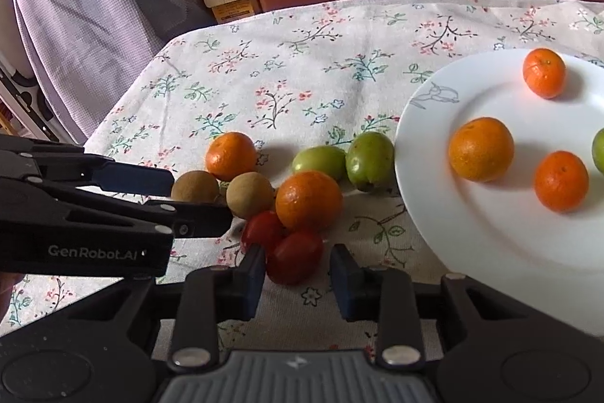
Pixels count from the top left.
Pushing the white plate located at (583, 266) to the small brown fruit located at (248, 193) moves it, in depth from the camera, farther
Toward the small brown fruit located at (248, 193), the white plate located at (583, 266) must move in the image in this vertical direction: up.
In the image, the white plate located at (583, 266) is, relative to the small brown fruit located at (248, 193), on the right.
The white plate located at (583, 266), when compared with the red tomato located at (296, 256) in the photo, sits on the right.
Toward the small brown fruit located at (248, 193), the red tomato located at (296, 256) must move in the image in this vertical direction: up.
